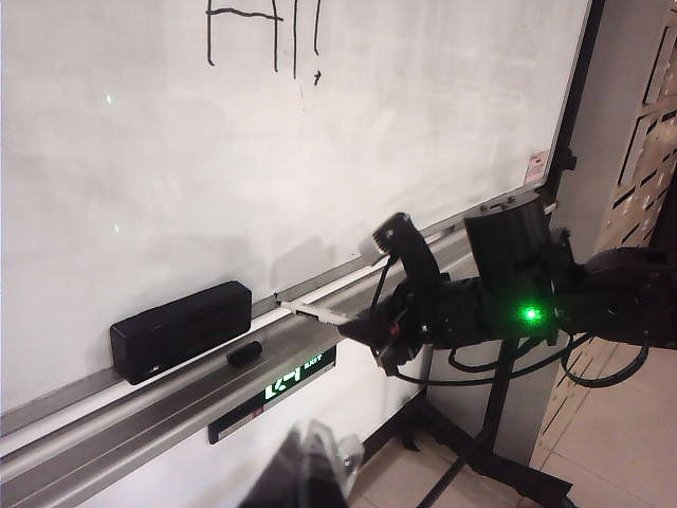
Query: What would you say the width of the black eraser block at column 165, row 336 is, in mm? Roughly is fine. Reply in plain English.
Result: Approximately 53 mm.
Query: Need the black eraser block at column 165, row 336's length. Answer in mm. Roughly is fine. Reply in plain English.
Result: I'd guess 129 mm.
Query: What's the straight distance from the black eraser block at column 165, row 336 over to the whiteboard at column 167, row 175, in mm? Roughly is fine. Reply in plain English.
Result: I'd say 134 mm.
